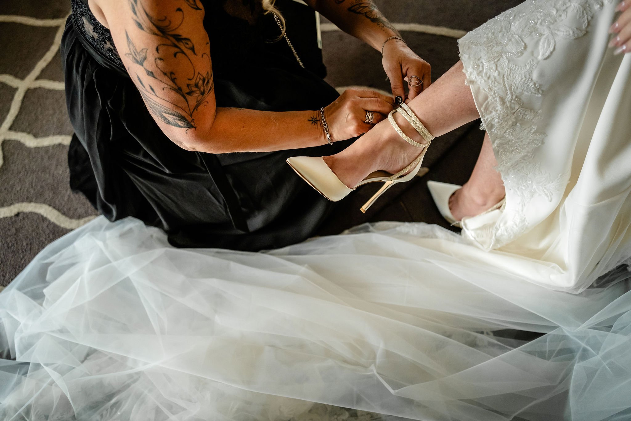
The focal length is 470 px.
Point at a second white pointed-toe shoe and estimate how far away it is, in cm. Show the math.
Position in the image: (443, 199)
Opposite edges: (437, 181), (454, 226)
Size in the image = sqrt((454 - 437)**2 + (226 - 181)**2) = 48 px
Physical size ~ 9.8 cm
Depth = focal length * physical size / size in the image = 470 * 9.8 / 48 = 96.0 cm
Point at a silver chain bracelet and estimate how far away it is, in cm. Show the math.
Position in the image: (325, 125)
Opposite edges: (320, 106), (330, 144)
Size in the image = sqrt((330 - 320)**2 + (144 - 106)**2) = 39 px
Physical size ~ 5.8 cm
Depth = focal length * physical size / size in the image = 470 * 5.8 / 39 = 69.9 cm
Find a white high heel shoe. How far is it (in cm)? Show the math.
Position in the image: (340, 189)
Opposite edges: (310, 184), (433, 138)
Size in the image = sqrt((433 - 310)**2 + (184 - 138)**2) = 131 px
Physical size ~ 19.9 cm
Depth = focal length * physical size / size in the image = 470 * 19.9 / 131 = 71.4 cm
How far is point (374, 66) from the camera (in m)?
1.144
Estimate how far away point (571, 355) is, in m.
0.644
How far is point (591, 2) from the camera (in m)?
0.547
